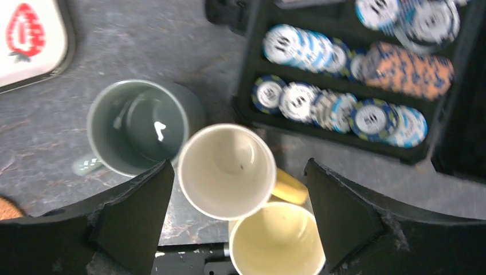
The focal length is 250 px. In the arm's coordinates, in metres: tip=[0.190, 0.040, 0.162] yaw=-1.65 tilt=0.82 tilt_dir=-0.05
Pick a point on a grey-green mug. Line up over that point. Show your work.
Grey-green mug: at (145, 114)
Going straight down, the gripper lands at: (244, 143)
Error right in the picture ≈ -0.118 m
Error up in the picture ≈ 0.035 m
Picture right, in the arm's axes = (cos(yaw), sin(yaw)) = (cos(-1.65), sin(-1.65)) = (-0.079, -0.997)
Picture up, in the arm's axes = (-sin(yaw), cos(yaw)) = (0.997, -0.079)
Move = error right × picture right + error up × picture up = -0.118 × (-0.079, -0.997) + 0.035 × (0.997, -0.079) = (0.044, 0.115) m
Goal = tip + move = (0.190, 0.040) + (0.044, 0.115) = (0.234, 0.155) m
Length of the move = √(0.044² + 0.115²) = 0.123 m
Already lined up (within 0.02 m)? 0.123 ≥ 0.02, so no
